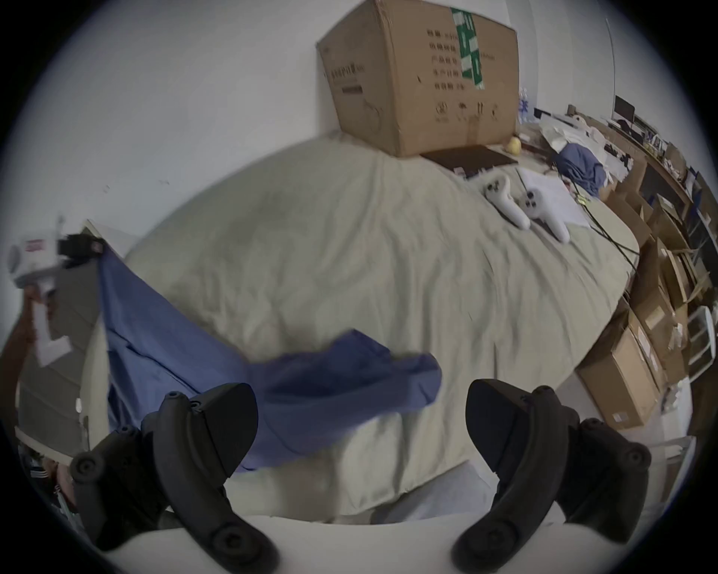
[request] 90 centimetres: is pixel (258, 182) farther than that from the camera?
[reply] No
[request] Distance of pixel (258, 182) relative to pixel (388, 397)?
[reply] About 73.0 centimetres
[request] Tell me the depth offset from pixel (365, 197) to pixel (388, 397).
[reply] About -23.0 centimetres
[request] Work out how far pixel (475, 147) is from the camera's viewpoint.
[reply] About 53.6 centimetres
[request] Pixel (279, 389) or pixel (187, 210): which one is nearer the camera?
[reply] Pixel (279, 389)
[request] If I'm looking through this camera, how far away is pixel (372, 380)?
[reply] About 21.0 centimetres
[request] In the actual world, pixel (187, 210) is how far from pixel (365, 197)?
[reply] About 83.3 centimetres
